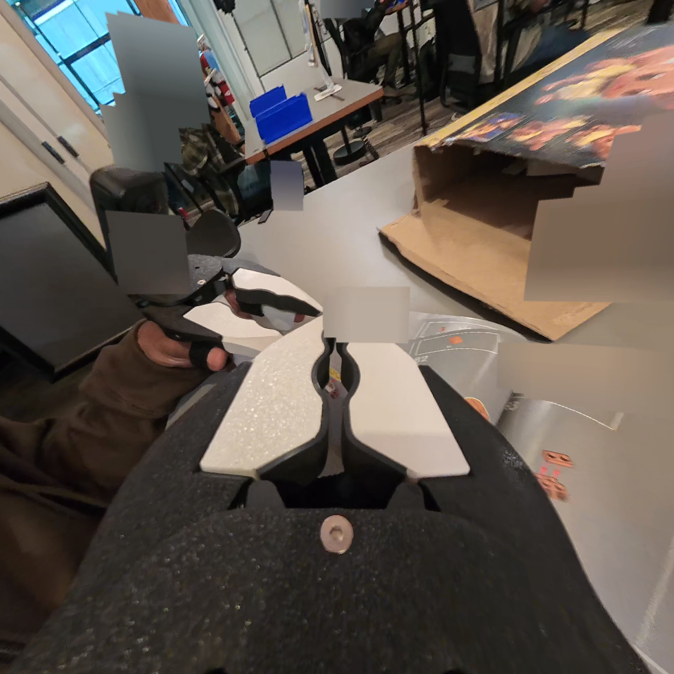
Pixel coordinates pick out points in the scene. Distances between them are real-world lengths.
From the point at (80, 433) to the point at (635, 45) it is 698 millimeters.
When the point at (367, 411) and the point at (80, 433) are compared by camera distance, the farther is the point at (80, 433).
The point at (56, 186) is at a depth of 2311 millimeters.
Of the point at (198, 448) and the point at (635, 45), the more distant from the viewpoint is the point at (635, 45).
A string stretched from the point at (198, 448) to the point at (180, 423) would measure 11 millimeters.
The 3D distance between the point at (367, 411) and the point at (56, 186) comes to 3439 millimeters.
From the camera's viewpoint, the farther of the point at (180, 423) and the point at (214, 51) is the point at (214, 51).
